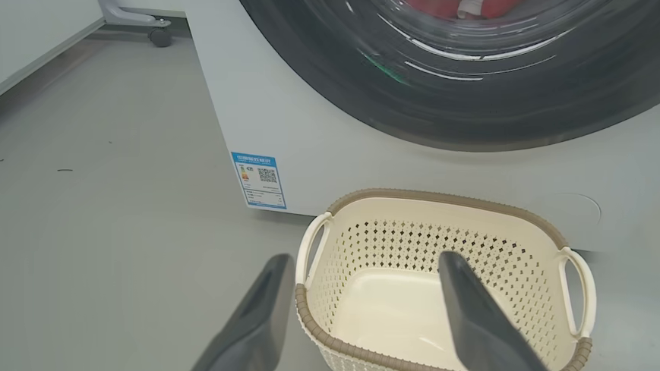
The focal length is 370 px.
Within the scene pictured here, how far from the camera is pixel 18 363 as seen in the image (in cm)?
43.1

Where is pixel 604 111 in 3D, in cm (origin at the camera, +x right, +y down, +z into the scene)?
(23.1, -6.3, 29.3)

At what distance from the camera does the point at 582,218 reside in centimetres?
42.9

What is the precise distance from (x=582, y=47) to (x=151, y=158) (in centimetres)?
68.4

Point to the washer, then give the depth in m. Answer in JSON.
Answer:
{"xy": [330, 130], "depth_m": 0.428}

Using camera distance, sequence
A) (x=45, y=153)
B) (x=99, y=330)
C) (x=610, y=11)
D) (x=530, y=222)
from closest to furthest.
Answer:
(x=610, y=11), (x=530, y=222), (x=99, y=330), (x=45, y=153)

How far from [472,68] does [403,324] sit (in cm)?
29.2

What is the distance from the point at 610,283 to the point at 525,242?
185mm

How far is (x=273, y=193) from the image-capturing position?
20.81 inches

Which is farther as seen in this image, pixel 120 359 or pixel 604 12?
pixel 120 359

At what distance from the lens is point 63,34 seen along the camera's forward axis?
2.984 ft

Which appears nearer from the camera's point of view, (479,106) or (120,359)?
(479,106)

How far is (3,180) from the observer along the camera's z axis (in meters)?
0.688

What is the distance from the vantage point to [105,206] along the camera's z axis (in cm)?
62.2

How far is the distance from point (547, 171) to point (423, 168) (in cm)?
13.7

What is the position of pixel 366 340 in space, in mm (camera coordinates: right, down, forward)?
(42, 179, 416)

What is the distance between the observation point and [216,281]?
503mm

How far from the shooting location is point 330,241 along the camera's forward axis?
0.396 meters
